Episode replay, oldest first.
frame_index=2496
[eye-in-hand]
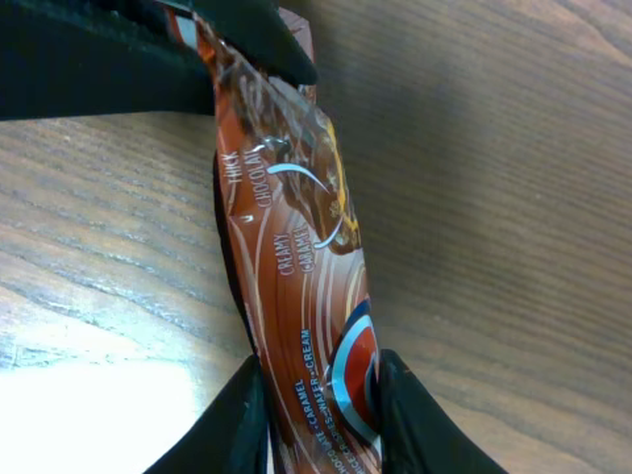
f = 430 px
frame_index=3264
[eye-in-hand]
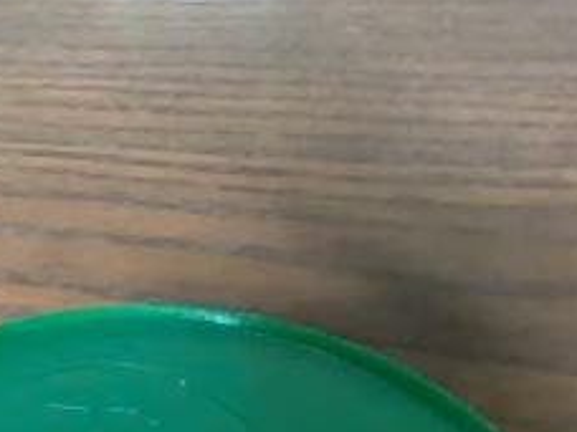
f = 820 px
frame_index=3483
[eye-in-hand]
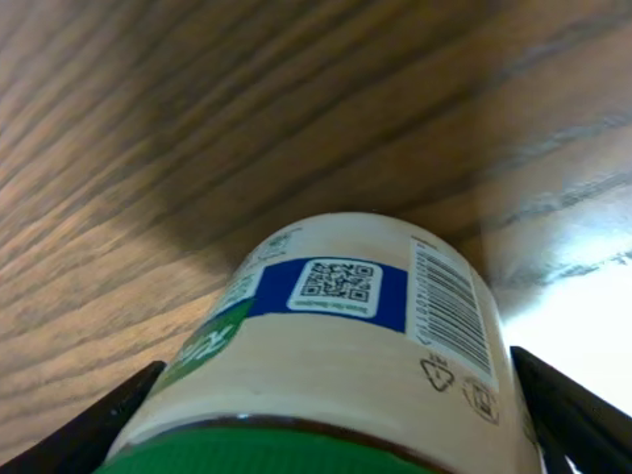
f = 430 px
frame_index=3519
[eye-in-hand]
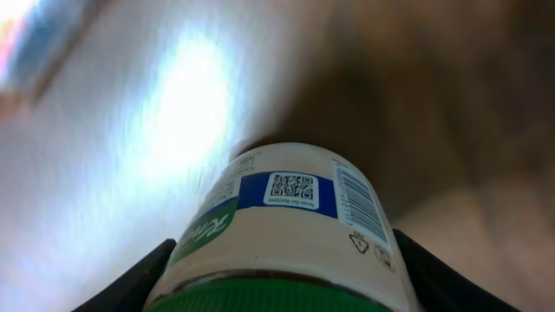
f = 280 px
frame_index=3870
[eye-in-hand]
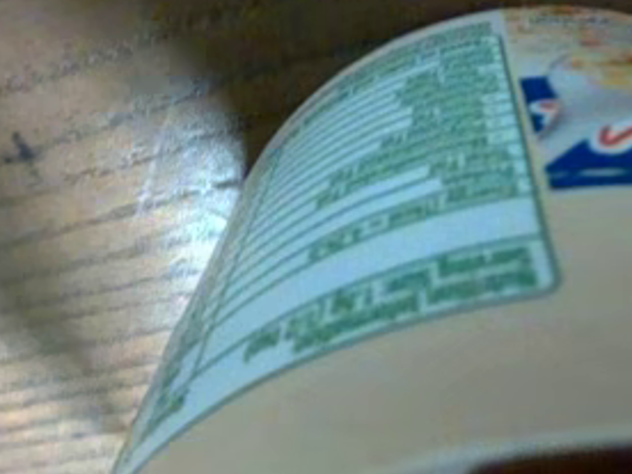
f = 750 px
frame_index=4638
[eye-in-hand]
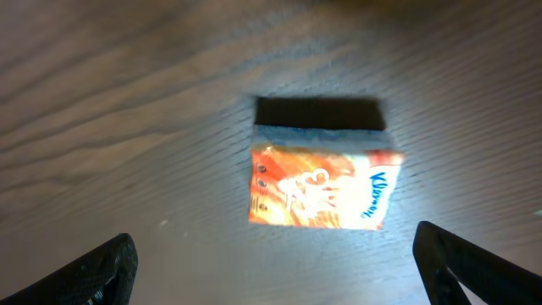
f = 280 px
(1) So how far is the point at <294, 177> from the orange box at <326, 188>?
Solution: 1.7 centimeters
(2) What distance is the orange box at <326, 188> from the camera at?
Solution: 13.9 centimeters
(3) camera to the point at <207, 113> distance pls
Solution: 15.4 centimeters
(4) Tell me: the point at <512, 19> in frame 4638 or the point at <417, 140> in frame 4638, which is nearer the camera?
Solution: the point at <512, 19> in frame 4638
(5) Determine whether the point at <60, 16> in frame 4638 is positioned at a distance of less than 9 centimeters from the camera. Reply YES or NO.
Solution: NO
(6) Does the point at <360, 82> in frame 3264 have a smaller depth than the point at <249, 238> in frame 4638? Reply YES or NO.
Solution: NO
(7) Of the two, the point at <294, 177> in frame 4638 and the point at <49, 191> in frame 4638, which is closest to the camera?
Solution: the point at <294, 177> in frame 4638
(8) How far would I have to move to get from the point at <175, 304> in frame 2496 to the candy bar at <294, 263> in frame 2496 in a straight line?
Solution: 8.5 centimeters
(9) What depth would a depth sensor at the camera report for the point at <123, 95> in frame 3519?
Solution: 10.3 centimeters
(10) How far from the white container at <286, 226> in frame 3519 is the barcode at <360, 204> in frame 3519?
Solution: 2.6 centimeters
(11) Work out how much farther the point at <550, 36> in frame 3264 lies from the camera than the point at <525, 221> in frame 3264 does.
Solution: 3.9 centimeters
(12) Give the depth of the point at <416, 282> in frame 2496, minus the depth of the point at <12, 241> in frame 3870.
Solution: 6.8 centimeters
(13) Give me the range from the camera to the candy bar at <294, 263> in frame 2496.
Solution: 7.5 centimeters
